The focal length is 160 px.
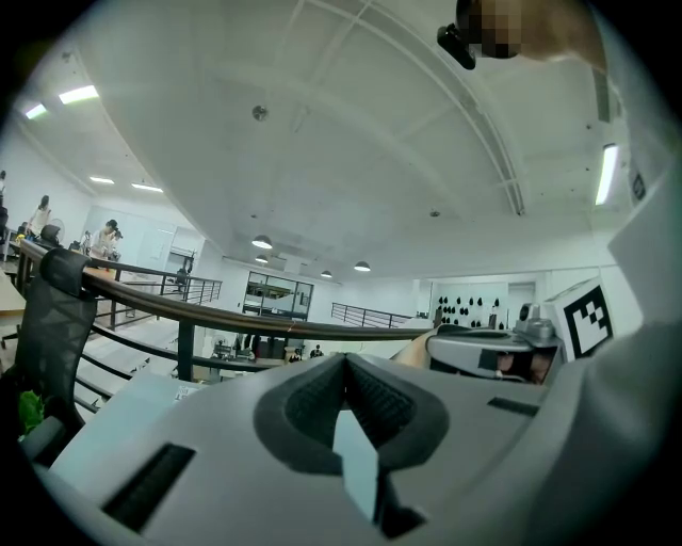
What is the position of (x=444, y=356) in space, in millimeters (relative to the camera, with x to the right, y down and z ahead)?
(107, 85, 138)

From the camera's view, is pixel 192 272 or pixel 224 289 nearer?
pixel 192 272

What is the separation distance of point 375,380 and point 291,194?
4.039 m

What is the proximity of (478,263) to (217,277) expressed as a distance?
8172 mm

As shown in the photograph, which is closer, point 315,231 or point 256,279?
point 315,231

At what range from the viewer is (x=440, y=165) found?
2.181 m

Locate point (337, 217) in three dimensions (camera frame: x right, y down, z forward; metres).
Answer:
(-0.100, -1.564, 4.236)

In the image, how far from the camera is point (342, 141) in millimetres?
2108

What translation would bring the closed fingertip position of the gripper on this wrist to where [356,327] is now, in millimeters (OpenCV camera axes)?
(77, 243, 741)

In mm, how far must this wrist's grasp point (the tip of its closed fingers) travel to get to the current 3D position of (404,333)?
1061

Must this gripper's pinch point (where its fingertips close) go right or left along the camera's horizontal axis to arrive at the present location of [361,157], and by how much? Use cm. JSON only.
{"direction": "right", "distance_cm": 35.0}

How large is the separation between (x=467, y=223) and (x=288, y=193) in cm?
442.5

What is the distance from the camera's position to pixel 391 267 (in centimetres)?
521.8

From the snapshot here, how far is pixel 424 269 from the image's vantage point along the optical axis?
13.807 ft

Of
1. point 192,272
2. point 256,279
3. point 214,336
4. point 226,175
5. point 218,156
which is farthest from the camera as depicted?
point 256,279

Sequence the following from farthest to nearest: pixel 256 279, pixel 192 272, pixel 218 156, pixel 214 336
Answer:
1. pixel 256 279
2. pixel 214 336
3. pixel 192 272
4. pixel 218 156

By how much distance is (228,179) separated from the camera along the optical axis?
2.831 m

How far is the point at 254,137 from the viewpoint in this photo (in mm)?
1958

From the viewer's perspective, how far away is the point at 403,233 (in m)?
4.758

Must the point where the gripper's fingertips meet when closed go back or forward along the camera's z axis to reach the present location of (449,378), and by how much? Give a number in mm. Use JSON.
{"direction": "back", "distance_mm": 49}

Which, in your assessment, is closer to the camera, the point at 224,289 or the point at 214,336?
the point at 214,336

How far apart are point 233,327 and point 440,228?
15.890 feet

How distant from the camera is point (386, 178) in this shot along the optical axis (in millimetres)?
2766

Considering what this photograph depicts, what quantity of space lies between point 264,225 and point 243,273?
2.811 meters

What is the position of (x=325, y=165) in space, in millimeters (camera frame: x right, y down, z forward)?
(-284, -2005, 2627)

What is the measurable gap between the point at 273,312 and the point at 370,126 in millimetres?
7084

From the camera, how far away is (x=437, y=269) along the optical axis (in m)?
3.872
